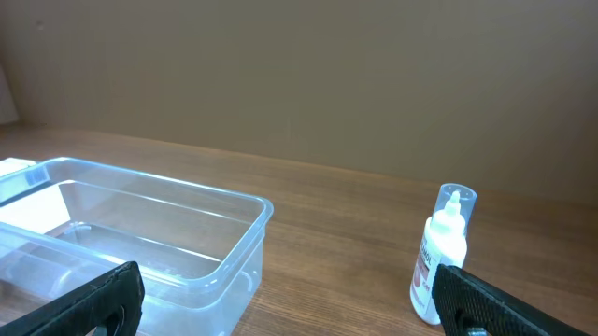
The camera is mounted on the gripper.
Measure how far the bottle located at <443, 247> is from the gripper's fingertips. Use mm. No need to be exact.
I'd put it at 218 mm.

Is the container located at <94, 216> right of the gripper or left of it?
Left for the container located at <94, 216>.

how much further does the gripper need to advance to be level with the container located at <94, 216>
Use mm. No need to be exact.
That'd be 270 mm.

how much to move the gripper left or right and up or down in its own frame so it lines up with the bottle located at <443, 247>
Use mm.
The in-plane displacement from the gripper axis to the bottle located at <443, 247> amounts to 129 mm right and 104 mm down.

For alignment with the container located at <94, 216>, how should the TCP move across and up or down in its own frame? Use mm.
It's 275 mm left and 159 mm down in the gripper's frame.

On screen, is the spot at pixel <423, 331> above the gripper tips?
No.

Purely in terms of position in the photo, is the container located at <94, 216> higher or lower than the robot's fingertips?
In the photo, the container located at <94, 216> appears higher than the robot's fingertips.

